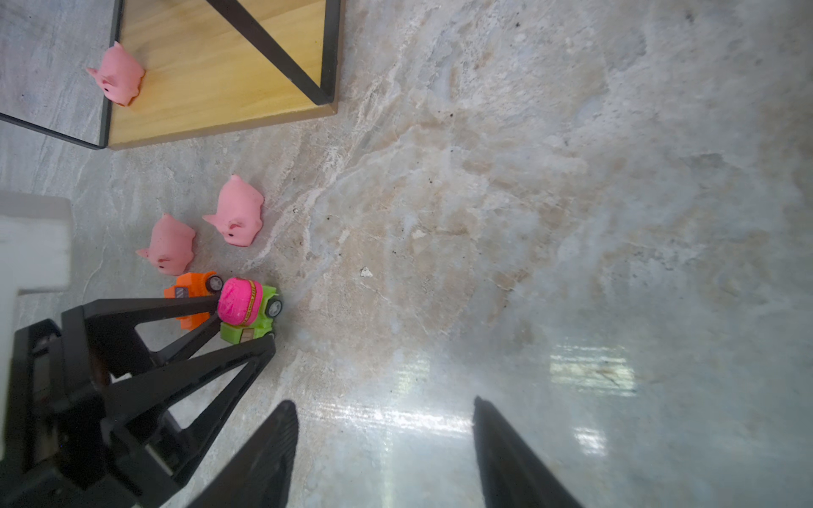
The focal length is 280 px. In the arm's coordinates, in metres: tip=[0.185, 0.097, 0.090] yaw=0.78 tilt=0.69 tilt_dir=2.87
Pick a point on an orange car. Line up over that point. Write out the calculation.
Orange car: pixel (193, 284)
Where the gripper would land: (435, 359)
Gap right in the picture ≈ -0.185 m
Gap up in the picture ≈ 0.044 m
Picture right, in the arm's axes = (cos(yaw), sin(yaw)) = (cos(0.78), sin(0.78)) = (0.711, 0.703)
Picture up, in the arm's axes = (-sin(yaw), cos(yaw)) = (-0.703, 0.711)
Move = gap right × picture right + gap up × picture up = -0.185 × (0.711, 0.703) + 0.044 × (-0.703, 0.711) = (-0.162, -0.099) m
New position = tip + move = (0.185, 0.097) + (-0.162, -0.099) = (0.023, -0.002) m
Length of the move = √((-0.162)² + (-0.099)²) = 0.190 m
Lined up before moving (within 0.02 m)? 0.190 ≥ 0.02, so no
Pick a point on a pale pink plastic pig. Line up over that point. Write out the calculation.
Pale pink plastic pig: pixel (238, 223)
Where the gripper would land: (435, 359)
Gap right in the picture ≈ -0.135 m
Gap up in the picture ≈ 0.084 m
Picture right, in the arm's axes = (cos(yaw), sin(yaw)) = (cos(0.78), sin(0.78)) = (0.711, 0.703)
Picture up, in the arm's axes = (-sin(yaw), cos(yaw)) = (-0.703, 0.711)
Move = gap right × picture right + gap up × picture up = -0.135 × (0.711, 0.703) + 0.084 × (-0.703, 0.711) = (-0.155, -0.035) m
New position = tip + move = (0.185, 0.097) + (-0.155, -0.035) = (0.030, 0.062) m
Length of the move = √((-0.155)² + (-0.035)²) = 0.159 m
Lined up before moving (within 0.02 m)? 0.159 ≥ 0.02, so no
